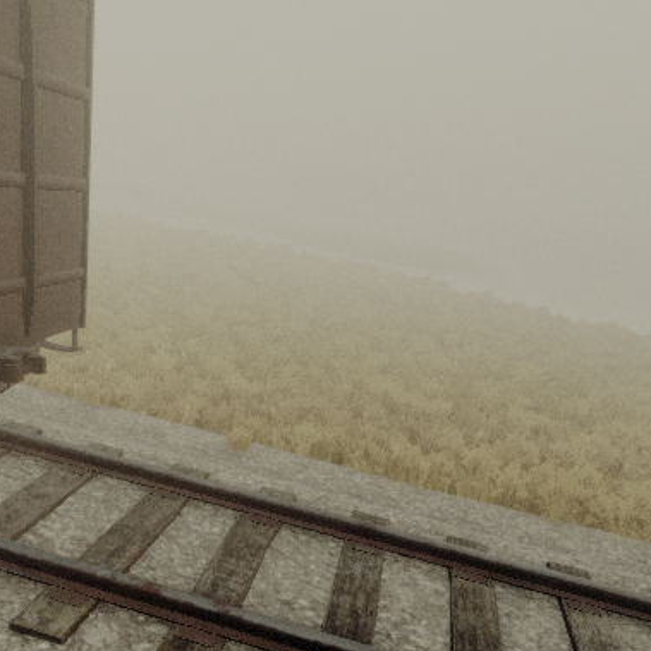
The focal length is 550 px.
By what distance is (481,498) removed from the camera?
721 cm

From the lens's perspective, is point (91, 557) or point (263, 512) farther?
point (263, 512)

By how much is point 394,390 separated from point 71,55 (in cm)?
696

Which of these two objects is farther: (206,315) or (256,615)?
(206,315)

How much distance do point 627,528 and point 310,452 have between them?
4.51 metres

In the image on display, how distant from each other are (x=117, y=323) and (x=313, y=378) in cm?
490

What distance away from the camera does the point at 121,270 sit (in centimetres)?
1703

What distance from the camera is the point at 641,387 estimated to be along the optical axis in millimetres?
13927

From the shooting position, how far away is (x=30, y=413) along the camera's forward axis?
6.79 metres

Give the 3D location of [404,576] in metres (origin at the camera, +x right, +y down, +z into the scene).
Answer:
(0.71, 2.26, 4.67)

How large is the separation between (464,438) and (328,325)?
21.6 feet

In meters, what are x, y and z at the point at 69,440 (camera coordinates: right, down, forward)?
(-2.86, 1.31, 5.99)

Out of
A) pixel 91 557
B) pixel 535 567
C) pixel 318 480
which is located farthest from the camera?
pixel 318 480

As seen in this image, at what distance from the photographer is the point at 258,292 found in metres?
17.4

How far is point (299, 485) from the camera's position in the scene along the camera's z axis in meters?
6.13

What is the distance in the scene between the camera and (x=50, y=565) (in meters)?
3.77

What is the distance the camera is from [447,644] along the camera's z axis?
394cm

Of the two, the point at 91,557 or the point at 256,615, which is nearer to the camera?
the point at 256,615

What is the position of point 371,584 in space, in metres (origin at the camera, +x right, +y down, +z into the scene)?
(0.39, 2.20, 4.40)

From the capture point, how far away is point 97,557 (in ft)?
13.6

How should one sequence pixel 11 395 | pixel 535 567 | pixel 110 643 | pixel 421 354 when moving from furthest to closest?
pixel 421 354 → pixel 11 395 → pixel 535 567 → pixel 110 643
